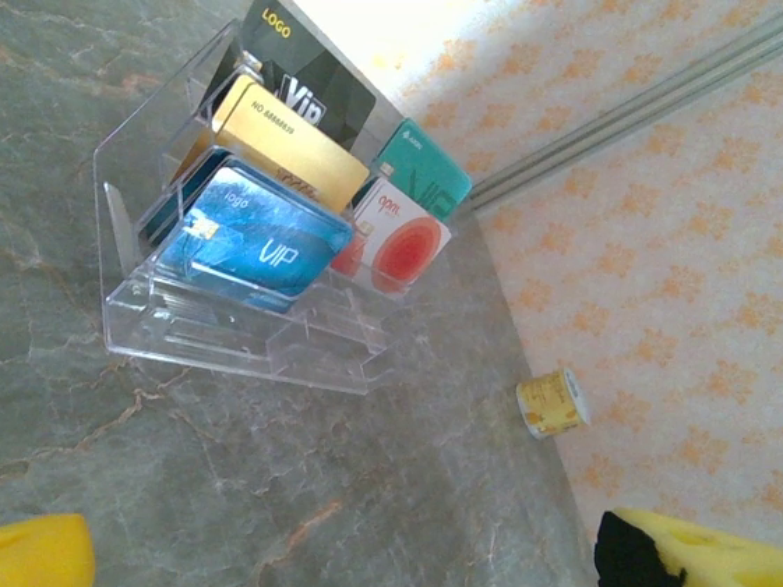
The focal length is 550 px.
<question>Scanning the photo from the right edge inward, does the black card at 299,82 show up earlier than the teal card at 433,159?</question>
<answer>no</answer>
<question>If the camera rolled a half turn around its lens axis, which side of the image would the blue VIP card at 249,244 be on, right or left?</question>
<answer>right</answer>
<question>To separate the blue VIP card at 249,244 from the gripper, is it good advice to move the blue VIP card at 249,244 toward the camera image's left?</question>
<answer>yes</answer>
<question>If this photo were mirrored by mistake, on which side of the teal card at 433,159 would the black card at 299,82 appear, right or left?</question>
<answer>right</answer>
